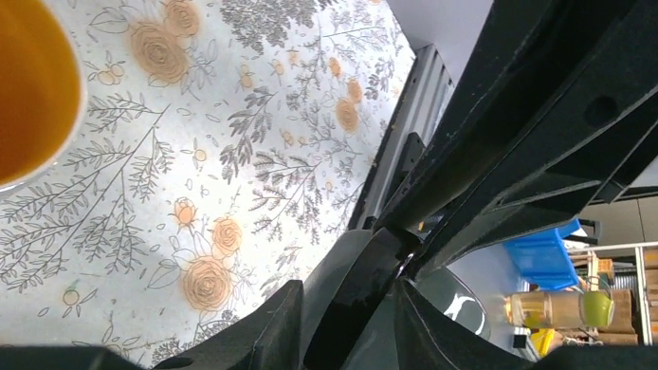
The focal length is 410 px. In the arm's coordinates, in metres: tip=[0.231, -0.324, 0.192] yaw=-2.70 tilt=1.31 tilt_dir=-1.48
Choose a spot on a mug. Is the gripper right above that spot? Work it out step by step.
Mug: pixel (18, 76)
Spot straight below the gripper: (338, 284)
Gap right in the picture: about -0.092 m
Gap up in the picture: about 0.075 m
Picture right, in the arm's axes = (cos(yaw), sin(yaw)) = (cos(-2.70), sin(-2.70)) = (-0.904, -0.427)
Picture up, in the arm's axes = (-sin(yaw), cos(yaw)) = (0.427, -0.904)
Move = gap right * picture right + gap up * picture up = -0.092 * (-0.904, -0.427) + 0.075 * (0.427, -0.904) = (0.115, -0.029) m
Goal = tip + move = (0.231, -0.324) + (0.115, -0.029) = (0.346, -0.353) m
Length of the move = sqrt(0.115^2 + (-0.029)^2) = 0.119 m
Lined up (within 0.02 m)? 0.119 >= 0.02, so no
